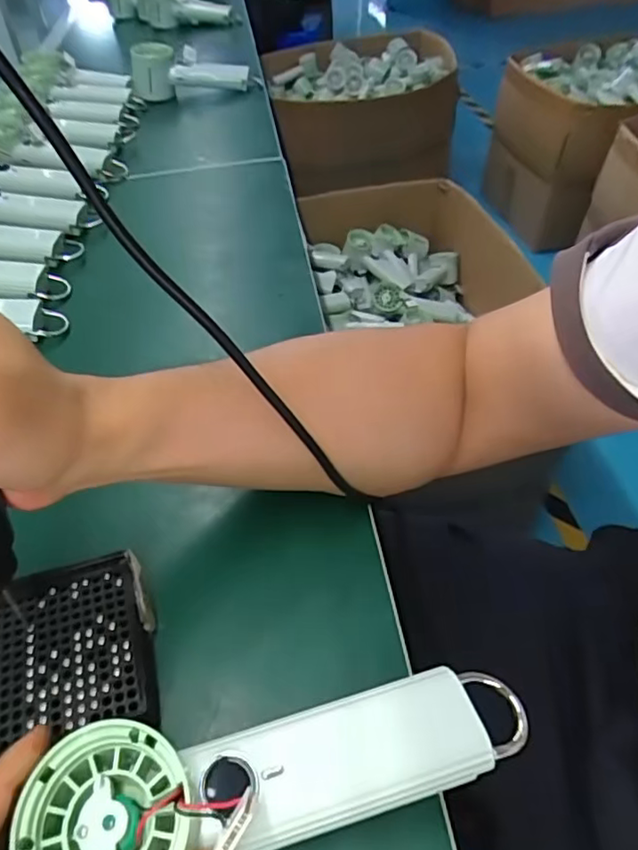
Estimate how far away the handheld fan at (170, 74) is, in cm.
86.8
